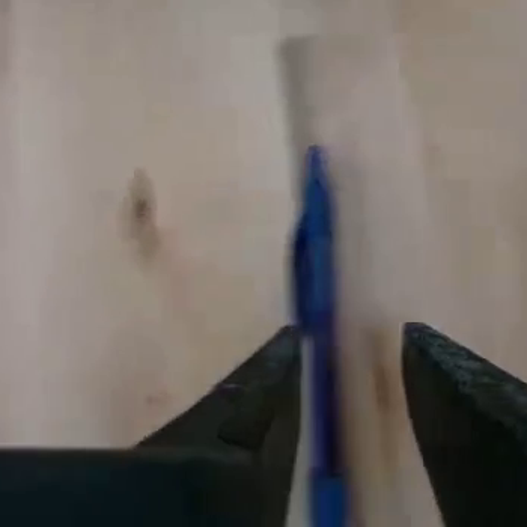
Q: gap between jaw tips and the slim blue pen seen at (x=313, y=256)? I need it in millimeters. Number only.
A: 52
